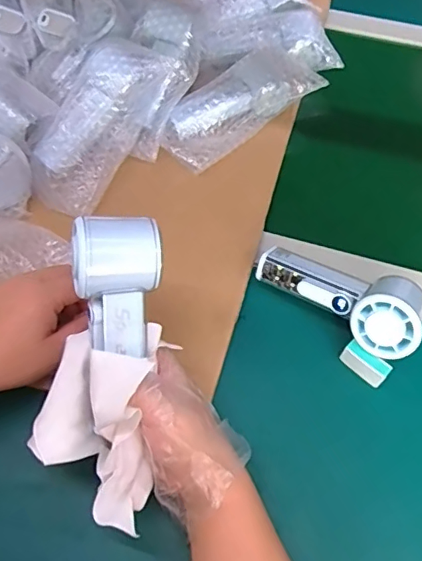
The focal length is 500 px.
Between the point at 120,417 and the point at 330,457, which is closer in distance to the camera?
the point at 120,417

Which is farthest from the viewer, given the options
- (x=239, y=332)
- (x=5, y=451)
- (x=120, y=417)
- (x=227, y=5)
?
(x=227, y=5)

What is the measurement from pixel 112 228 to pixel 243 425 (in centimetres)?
21.2

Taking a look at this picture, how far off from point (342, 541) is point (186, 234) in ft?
0.982

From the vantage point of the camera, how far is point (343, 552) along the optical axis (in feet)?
1.341

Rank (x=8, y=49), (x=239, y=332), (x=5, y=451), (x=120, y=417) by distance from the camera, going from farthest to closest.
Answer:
(x=8, y=49)
(x=239, y=332)
(x=5, y=451)
(x=120, y=417)

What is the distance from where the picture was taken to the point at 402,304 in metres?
0.417

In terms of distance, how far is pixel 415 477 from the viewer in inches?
16.98

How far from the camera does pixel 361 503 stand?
1.391ft

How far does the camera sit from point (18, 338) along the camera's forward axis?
394 millimetres

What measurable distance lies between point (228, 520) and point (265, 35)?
1.782ft

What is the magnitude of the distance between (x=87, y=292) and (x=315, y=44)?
458 mm

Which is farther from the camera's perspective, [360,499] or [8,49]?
[8,49]

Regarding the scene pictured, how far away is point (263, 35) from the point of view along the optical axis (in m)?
0.613

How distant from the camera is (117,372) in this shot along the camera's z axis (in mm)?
341

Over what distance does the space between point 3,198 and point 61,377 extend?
22.8 cm

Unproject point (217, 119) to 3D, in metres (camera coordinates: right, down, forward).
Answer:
(0.008, -0.188, 0.559)

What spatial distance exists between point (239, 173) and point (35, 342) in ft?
0.931

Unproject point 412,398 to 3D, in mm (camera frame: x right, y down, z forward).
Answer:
(178, 101, 455)

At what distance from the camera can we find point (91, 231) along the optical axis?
0.349m

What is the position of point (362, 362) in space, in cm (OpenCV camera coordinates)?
(13.3, 6.9, 44.9)

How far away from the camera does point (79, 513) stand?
0.416 metres

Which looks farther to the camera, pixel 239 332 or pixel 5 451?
pixel 239 332
